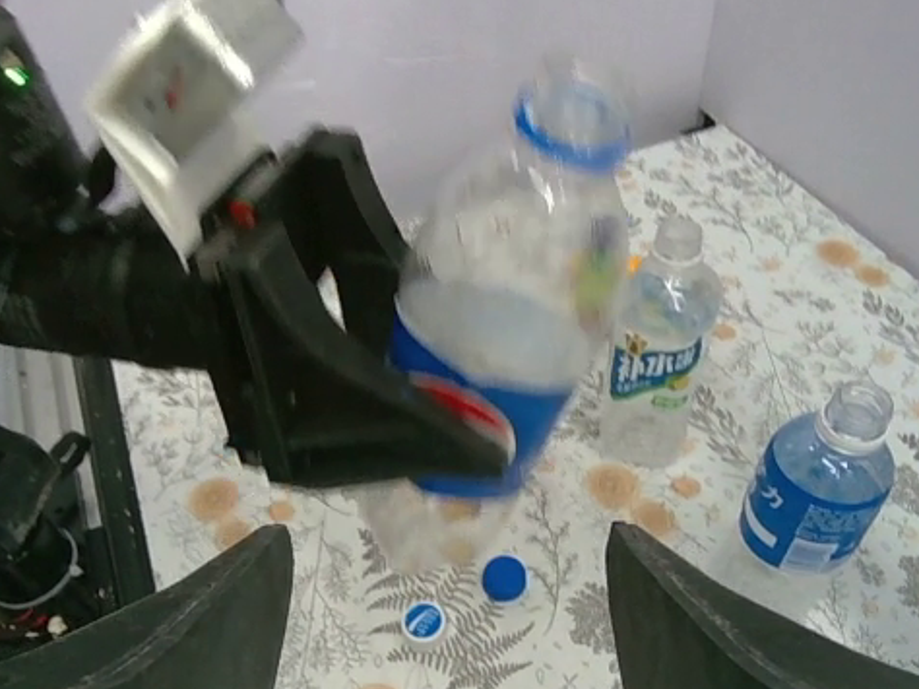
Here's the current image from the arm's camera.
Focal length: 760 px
To check whether a tray fits between them, you run a ruler from the blue cap seen at (505, 579) toward the blue label seen at (793, 530). Which way in the picture does it point, right or left?
Right
Suppose a gust pushed the blue cap seen at (505, 579) leftward in the camera's view. Would that bring it nearer to the blue label seen at (793, 530) side to side?
No
